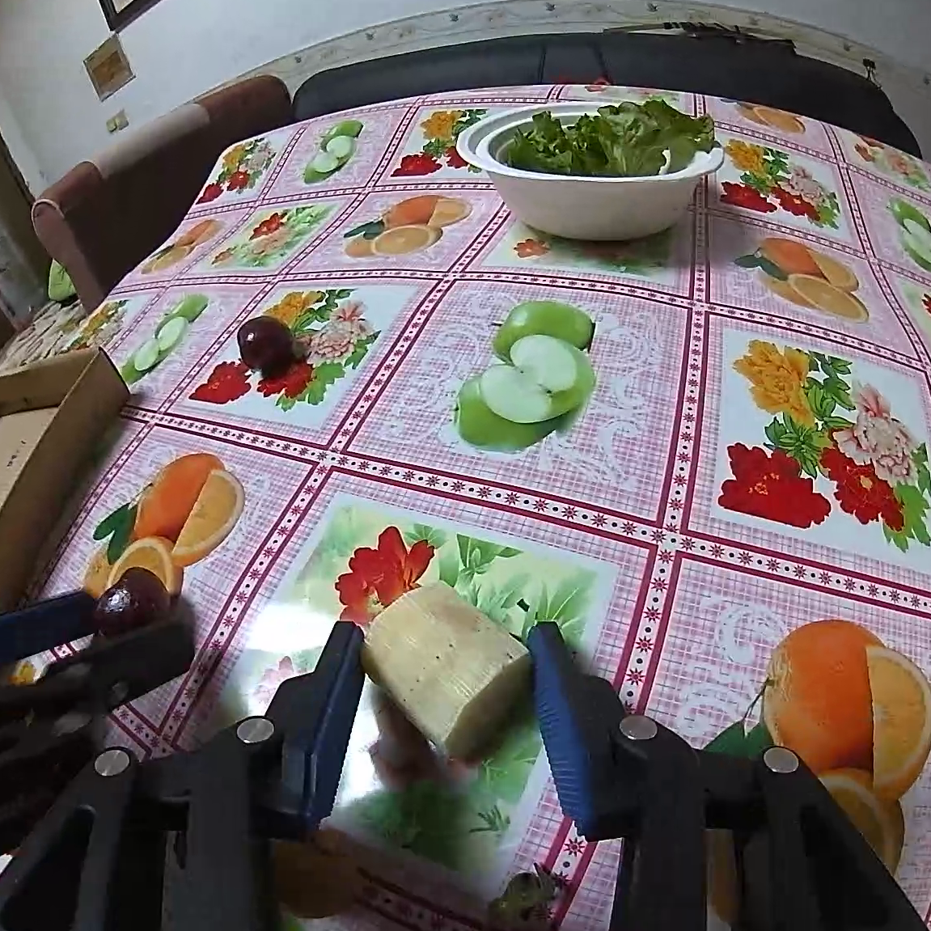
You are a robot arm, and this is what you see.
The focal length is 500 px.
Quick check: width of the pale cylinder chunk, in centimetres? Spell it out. three centimetres
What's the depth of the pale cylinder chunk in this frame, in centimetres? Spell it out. ten centimetres
